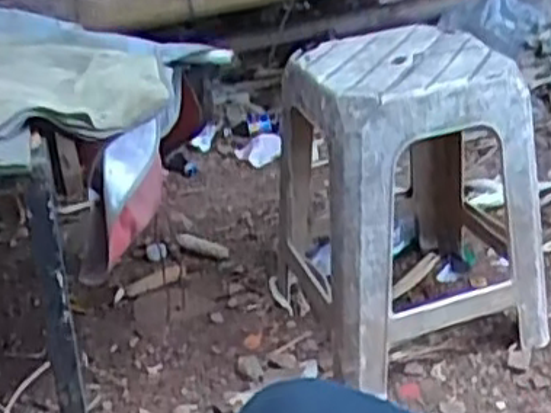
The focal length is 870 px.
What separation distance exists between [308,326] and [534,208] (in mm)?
436

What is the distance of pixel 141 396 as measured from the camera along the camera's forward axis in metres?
1.40

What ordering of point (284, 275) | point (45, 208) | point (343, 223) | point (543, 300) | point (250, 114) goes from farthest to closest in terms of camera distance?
1. point (250, 114)
2. point (284, 275)
3. point (543, 300)
4. point (343, 223)
5. point (45, 208)

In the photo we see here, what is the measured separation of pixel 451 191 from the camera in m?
1.71

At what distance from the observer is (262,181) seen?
2055 mm

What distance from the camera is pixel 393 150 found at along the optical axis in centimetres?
121.1

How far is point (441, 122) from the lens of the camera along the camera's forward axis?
1211mm

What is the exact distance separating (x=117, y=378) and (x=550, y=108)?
1475 mm

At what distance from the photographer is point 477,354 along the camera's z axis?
141.8 centimetres

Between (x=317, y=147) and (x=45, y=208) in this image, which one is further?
(x=317, y=147)

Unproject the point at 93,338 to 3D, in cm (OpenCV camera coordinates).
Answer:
(-32.5, 23.5, 156.5)

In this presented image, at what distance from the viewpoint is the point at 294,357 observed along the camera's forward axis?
4.764 feet

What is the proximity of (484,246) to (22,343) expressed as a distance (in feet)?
2.90

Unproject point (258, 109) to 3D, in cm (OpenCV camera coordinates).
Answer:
(-5.0, -28.1, 253.4)

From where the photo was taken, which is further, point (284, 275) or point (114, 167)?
point (284, 275)

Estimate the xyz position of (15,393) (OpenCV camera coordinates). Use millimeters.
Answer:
(-419, 301, 1414)

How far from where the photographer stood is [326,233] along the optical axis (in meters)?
1.69

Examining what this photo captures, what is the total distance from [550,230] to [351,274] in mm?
660

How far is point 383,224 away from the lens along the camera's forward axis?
4.079 feet

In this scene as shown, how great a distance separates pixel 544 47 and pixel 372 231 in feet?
5.96

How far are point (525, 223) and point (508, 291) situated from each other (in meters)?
0.11

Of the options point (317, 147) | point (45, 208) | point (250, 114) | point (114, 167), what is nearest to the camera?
point (45, 208)

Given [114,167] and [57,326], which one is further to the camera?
[114,167]
